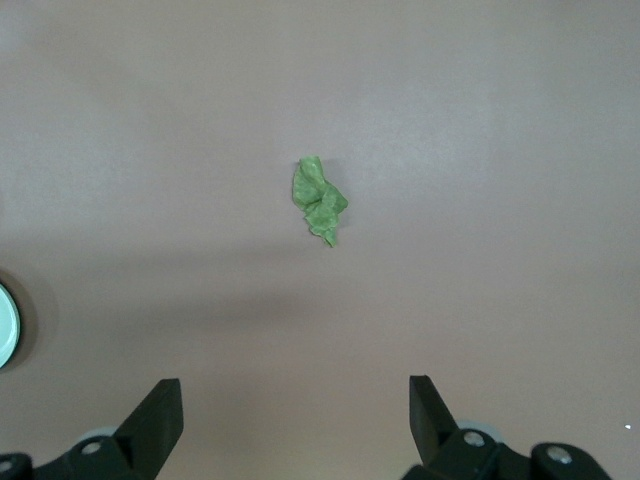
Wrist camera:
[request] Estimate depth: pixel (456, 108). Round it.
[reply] 0.58 meters
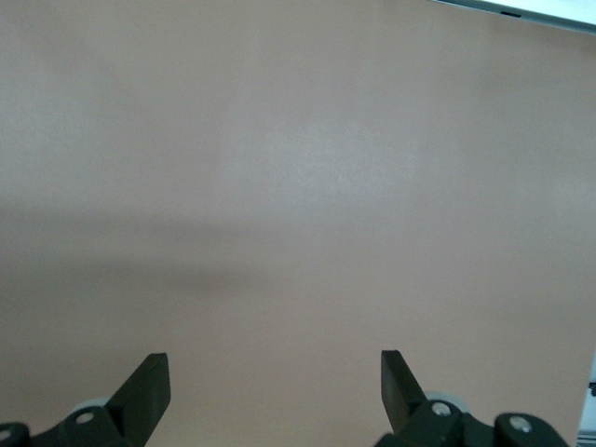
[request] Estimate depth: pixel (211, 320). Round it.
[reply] 0.62 meters
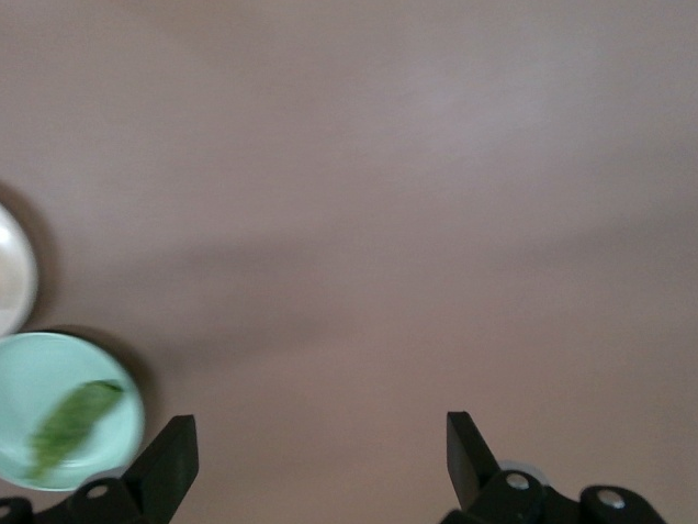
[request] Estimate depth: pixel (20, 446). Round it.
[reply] 0.51 meters
